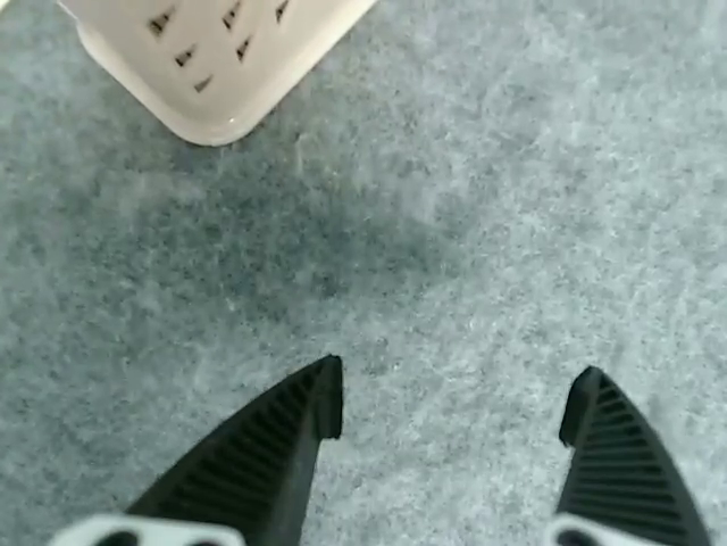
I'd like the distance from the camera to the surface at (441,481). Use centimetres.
16.6 centimetres
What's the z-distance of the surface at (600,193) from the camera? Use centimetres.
17.7 centimetres
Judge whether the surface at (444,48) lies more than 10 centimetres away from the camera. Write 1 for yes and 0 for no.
1
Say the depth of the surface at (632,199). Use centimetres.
17.7 centimetres
